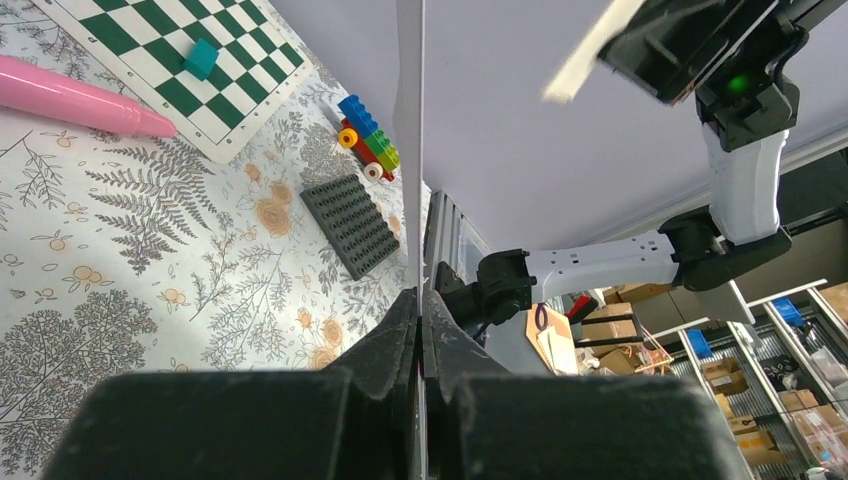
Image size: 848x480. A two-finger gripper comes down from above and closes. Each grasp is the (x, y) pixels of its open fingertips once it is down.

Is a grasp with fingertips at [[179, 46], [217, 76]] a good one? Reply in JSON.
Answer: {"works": true}

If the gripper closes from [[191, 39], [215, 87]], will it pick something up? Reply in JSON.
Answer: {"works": true}

